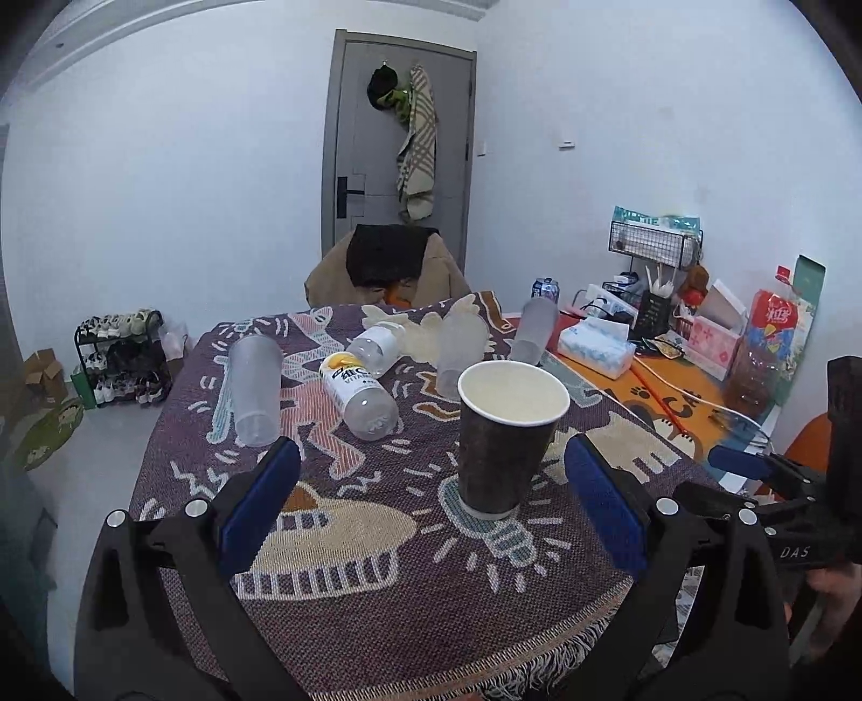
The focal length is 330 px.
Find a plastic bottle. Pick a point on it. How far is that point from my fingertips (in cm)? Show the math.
Where the fingertips would meet: at (430, 432), depth ≈ 13.1 cm
Plastic bottle: at (366, 407), depth ≈ 36.0 cm
Ahead = object depth - fingertip depth = 36.0 - 13.1 = 22.9 cm
Right of the fingertips ≈ -7.1 cm
Down from the fingertips ≈ 3.5 cm
Straight-line distance = √(ahead² + right² + down²) = √(22.9² + (-7.1)² + 3.5²) = 24.2 cm
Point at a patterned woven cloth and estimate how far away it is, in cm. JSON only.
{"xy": [375, 588], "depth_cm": 20.9}
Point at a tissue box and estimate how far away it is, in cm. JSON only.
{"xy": [710, 349], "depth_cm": 57.1}
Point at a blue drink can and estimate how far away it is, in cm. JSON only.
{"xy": [546, 286], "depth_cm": 70.8}
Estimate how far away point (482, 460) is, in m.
0.238
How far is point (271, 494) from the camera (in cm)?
8.6
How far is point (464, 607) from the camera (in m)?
0.196
